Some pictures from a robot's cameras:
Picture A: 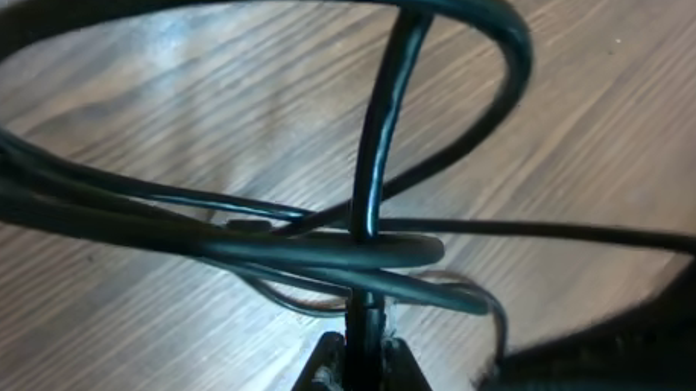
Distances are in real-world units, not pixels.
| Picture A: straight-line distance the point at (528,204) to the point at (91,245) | 249 mm |
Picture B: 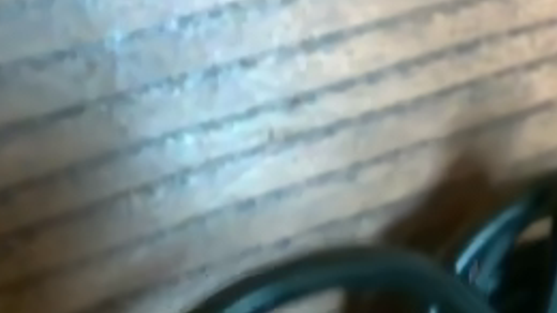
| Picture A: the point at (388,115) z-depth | 78 mm |
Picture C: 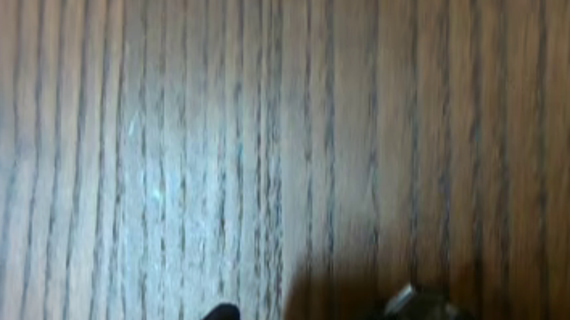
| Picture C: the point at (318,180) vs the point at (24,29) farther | the point at (24,29) |
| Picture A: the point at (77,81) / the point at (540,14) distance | 244 mm |
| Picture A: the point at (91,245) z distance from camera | 216 mm |
